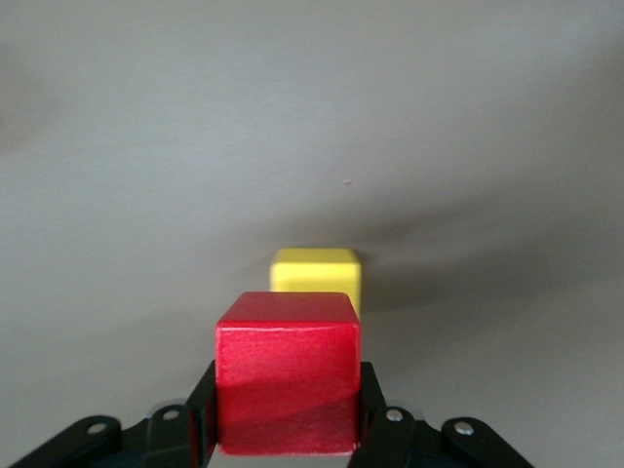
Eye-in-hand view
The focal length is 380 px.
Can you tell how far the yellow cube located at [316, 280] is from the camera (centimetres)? 22.2 centimetres
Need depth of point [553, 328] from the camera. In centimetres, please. 28.1 centimetres
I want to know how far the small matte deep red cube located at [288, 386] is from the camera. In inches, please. 5.2 inches
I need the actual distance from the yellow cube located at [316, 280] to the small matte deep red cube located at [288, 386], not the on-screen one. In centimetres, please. 9.4 centimetres
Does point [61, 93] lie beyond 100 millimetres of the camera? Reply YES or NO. YES
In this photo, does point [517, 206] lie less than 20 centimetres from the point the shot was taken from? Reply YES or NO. NO
